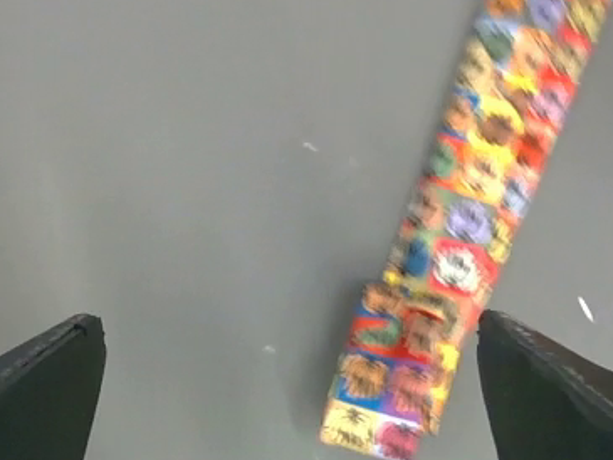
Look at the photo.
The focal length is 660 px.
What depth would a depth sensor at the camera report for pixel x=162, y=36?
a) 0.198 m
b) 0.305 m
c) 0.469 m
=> b)
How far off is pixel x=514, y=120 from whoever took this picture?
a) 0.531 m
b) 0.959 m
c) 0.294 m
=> c)
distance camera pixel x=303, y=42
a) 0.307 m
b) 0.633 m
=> a)
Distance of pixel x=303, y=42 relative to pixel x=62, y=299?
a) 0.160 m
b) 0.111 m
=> a)
